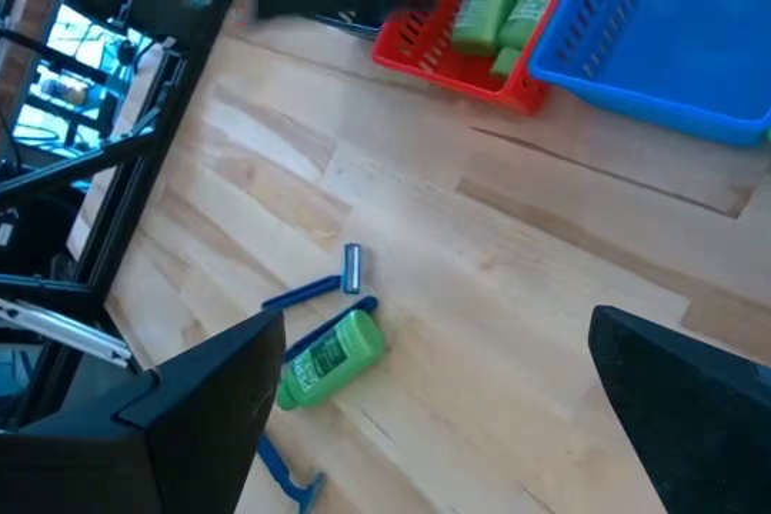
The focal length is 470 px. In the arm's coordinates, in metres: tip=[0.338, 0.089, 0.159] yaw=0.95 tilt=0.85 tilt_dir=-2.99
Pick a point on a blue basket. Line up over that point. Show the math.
Blue basket: pixel (697, 64)
Going straight down, the gripper lands at: (629, 347)
Gap right in the picture ≈ 0.046 m
Gap up in the picture ≈ 0.145 m
Picture right, in the arm's axes = (cos(yaw), sin(yaw)) = (cos(0.95), sin(0.95)) = (0.582, 0.813)
Picture up, in the arm's axes = (-sin(yaw), cos(yaw)) = (-0.813, 0.582)
Move = gap right × picture right + gap up × picture up = 0.046 × (0.582, 0.813) + 0.145 × (-0.813, 0.582) = (-0.091, 0.122) m
Goal = tip + move = (0.338, 0.089) + (-0.091, 0.122) = (0.247, 0.211) m
Distance to move = √((-0.091)² + 0.122²) = 0.152 m
Lined up before moving (within 0.02 m)? 0.152 ≥ 0.02, so no
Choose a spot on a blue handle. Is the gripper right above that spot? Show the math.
Blue handle: pixel (367, 304)
Going straight down, the gripper lands at: (629, 347)
Gap right in the picture ≈ -0.169 m
Gap up in the picture ≈ 0.032 m
Picture right, in the arm's axes = (cos(yaw), sin(yaw)) = (cos(0.95), sin(0.95)) = (0.582, 0.813)
Picture up, in the arm's axes = (-sin(yaw), cos(yaw)) = (-0.813, 0.582)
Move = gap right × picture right + gap up × picture up = -0.169 × (0.582, 0.813) + 0.032 × (-0.813, 0.582) = (-0.124, -0.119) m
Goal = tip + move = (0.338, 0.089) + (-0.124, -0.119) = (0.214, -0.030) m
Distance to move = √((-0.124)² + (-0.119)²) = 0.172 m
Lined up (within 0.02 m)? 0.172 ≥ 0.02, so no
